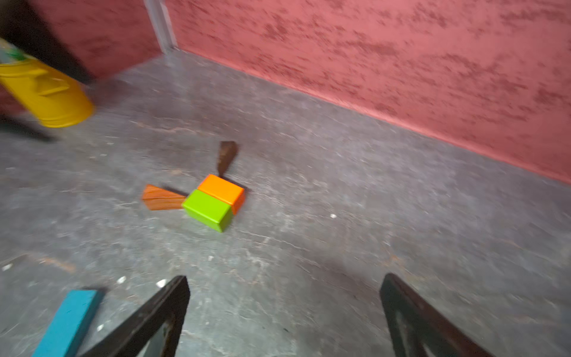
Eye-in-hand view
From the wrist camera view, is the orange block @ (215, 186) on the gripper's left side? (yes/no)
Yes
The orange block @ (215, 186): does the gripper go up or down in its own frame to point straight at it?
Down
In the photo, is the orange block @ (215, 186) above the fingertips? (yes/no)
Yes
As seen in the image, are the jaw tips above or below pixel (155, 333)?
Above
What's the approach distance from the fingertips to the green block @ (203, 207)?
About 16.3cm
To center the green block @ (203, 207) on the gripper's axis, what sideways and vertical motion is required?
Left 11.0cm and down 7.2cm
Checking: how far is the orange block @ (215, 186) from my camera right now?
About 29.5cm
